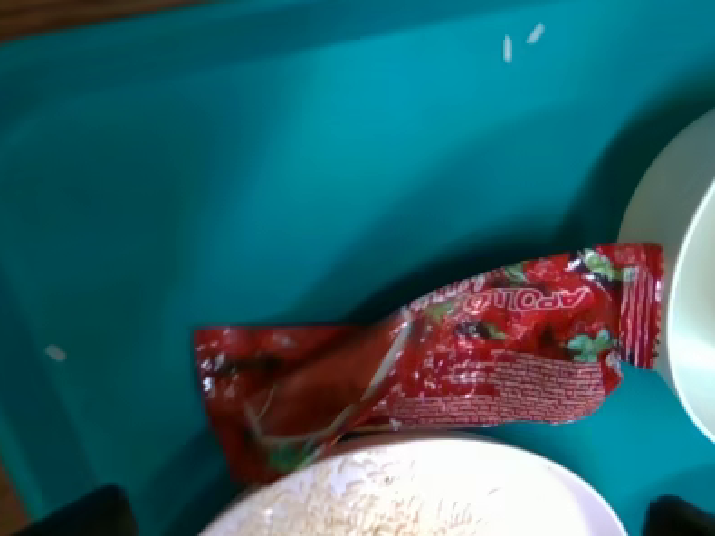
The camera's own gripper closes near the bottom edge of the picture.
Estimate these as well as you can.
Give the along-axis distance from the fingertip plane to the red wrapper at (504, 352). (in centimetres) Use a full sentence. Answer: In the gripper's forward direction, the gap from the tips to the red wrapper at (504, 352) measures 8.0 cm.
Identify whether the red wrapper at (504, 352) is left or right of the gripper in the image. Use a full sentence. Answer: With respect to the fingers, the red wrapper at (504, 352) is located on the right.
